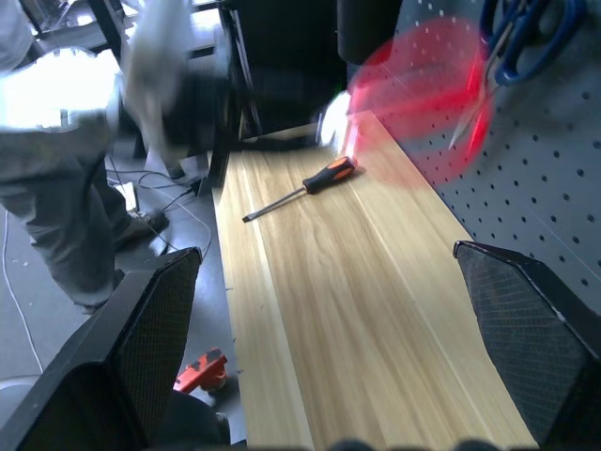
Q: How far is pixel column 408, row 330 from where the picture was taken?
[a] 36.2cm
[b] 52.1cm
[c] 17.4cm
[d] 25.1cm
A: a
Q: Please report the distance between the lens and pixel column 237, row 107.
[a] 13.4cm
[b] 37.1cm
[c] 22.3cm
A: c
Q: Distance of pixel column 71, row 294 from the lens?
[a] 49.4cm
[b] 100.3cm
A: b
